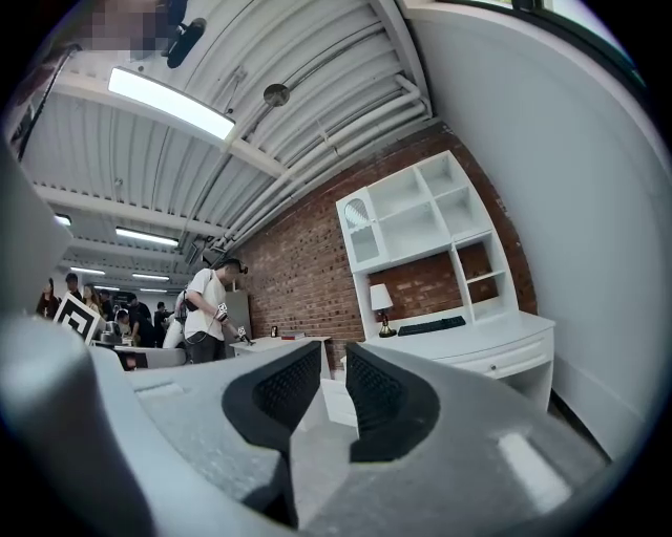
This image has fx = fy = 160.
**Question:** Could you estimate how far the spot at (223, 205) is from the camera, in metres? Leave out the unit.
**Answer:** 2.263

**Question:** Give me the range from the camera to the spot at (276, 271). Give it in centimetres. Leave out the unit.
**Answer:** 219.6

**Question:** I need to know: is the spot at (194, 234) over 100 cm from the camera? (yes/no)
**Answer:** yes

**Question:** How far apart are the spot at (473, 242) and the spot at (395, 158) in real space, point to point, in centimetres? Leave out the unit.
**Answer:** 111.3

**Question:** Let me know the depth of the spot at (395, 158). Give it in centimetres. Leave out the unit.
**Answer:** 137.6

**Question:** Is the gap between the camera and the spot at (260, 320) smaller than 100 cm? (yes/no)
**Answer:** no

